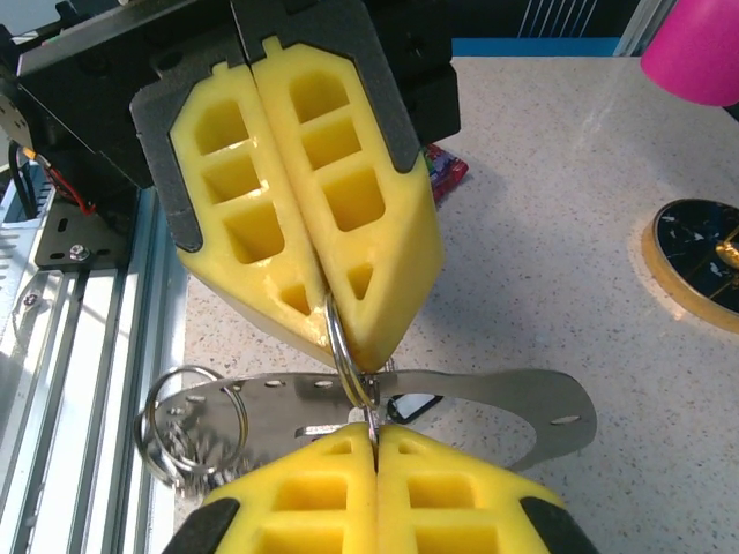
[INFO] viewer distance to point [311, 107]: 9 centimetres
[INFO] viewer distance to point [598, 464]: 31 centimetres
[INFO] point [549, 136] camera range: 55 centimetres
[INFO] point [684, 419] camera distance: 34 centimetres
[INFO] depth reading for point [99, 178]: 38 centimetres
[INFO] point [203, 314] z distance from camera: 36 centimetres
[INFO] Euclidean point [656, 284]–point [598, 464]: 20 centimetres
